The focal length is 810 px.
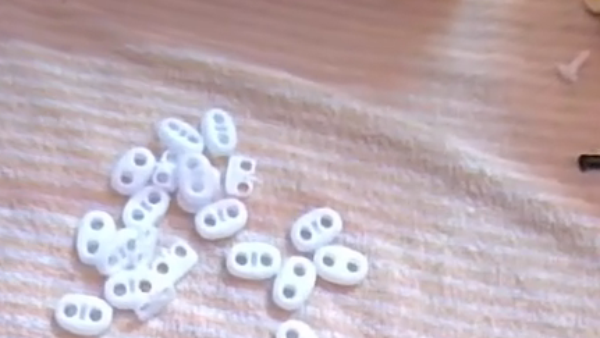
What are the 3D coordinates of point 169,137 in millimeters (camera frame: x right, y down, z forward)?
(-57, -14, 351)

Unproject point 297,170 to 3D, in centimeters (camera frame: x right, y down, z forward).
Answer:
(-0.1, 0.1, 35.8)

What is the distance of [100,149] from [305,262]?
0.101 metres

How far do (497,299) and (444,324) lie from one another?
0.085ft

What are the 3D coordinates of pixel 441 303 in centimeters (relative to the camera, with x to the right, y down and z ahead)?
(5.8, 5.6, 34.8)

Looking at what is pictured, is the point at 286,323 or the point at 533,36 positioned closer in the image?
the point at 286,323

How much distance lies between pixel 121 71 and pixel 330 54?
3.92 inches

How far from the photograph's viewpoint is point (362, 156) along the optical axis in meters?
0.369

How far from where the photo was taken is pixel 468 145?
370 mm

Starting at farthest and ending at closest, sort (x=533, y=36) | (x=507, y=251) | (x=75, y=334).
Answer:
(x=533, y=36) → (x=507, y=251) → (x=75, y=334)

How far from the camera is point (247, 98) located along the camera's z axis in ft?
1.198

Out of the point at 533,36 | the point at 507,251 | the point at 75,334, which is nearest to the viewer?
the point at 75,334

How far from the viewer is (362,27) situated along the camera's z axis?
0.401 m

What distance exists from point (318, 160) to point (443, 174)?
55 millimetres

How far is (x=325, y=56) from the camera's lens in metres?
0.389

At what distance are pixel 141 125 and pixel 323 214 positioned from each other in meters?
0.090

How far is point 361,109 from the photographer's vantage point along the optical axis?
1.203ft

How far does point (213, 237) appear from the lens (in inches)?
13.35

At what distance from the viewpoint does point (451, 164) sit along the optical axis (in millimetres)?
365

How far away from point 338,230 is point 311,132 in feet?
0.158

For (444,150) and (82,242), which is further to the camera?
(444,150)

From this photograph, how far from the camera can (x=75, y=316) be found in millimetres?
320

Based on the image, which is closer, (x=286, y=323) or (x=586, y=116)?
(x=286, y=323)
